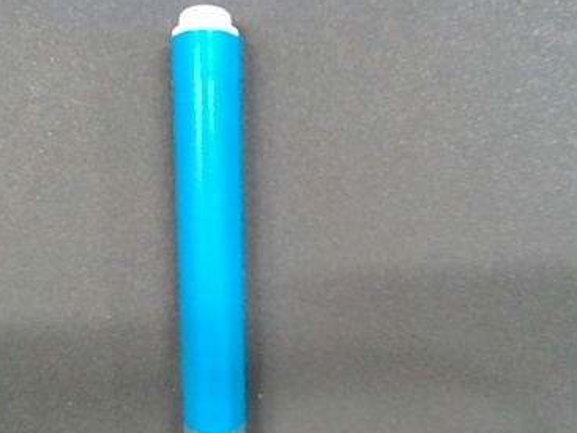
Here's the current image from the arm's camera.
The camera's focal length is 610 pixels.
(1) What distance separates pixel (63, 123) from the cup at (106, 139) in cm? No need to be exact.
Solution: I'd need a view that shows the cup, and this one doesn't.
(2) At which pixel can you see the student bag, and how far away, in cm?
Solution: I can't spot any student bag.
